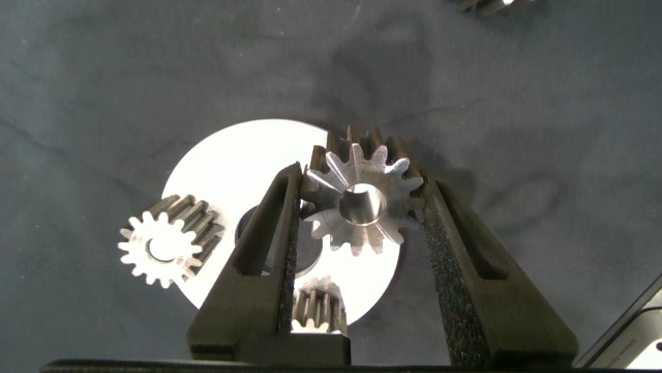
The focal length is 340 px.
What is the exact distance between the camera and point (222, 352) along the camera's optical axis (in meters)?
0.06

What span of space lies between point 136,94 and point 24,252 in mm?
128

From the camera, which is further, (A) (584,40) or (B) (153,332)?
(B) (153,332)

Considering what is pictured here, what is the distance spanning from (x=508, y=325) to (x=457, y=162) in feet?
0.42

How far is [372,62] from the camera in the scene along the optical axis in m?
0.17

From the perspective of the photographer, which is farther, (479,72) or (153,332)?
(153,332)

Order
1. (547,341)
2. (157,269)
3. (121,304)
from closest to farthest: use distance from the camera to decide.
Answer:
(547,341) → (157,269) → (121,304)

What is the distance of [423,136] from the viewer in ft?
0.59

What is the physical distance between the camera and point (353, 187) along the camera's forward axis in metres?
0.11

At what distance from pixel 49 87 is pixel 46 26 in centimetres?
3.0

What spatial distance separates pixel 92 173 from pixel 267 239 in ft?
0.51

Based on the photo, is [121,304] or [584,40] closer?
[584,40]

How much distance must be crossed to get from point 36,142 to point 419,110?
21.1cm

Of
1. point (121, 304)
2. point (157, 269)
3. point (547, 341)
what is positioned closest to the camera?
point (547, 341)

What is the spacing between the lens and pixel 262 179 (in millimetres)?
180

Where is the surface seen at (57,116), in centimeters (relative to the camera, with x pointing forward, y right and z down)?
(18.1, -14.9, -3.8)

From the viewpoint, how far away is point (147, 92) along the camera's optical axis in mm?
176

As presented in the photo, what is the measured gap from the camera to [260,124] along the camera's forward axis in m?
0.17

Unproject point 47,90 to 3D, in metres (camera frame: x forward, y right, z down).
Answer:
(0.177, -0.151, -0.051)

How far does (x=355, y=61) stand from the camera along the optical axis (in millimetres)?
170

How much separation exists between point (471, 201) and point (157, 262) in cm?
16.9

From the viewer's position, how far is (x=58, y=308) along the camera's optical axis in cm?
21.8

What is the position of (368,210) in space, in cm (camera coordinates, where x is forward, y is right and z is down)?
(11.3, 1.3, 0.8)
